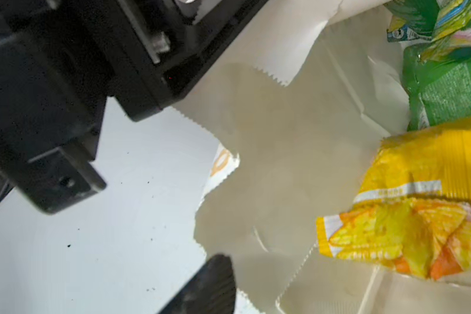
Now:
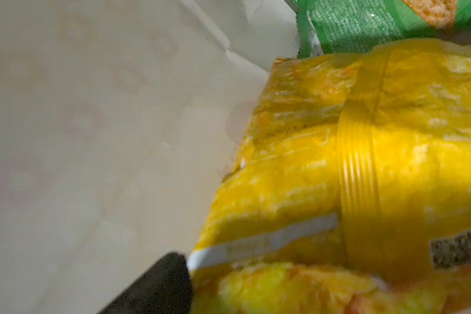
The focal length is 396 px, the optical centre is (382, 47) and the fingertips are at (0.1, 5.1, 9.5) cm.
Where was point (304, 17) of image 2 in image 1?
[416, 98]
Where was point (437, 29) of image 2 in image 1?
out of view
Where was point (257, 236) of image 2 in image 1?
[395, 188]
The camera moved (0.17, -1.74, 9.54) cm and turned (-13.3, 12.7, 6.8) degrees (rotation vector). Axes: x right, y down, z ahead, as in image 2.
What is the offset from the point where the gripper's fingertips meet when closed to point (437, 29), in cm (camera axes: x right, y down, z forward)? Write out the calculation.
In image 1: out of view, so can't triangulate
Estimated depth ≈ 20.0 cm
Right of the camera = (x - centre x) × depth / focal length = (437 - 382) × 20.0 / 396 = 2.8 cm
Down from the camera = (y - centre y) × depth / focal length = (29 - 47) × 20.0 / 396 = -0.9 cm
From the fingertips = (right, down, depth) - fingertips = (2.8, -0.9, 20.0) - (0.1, 5.1, 9.5) = (2.7, -6.0, 10.5) cm
Between the fingers? no
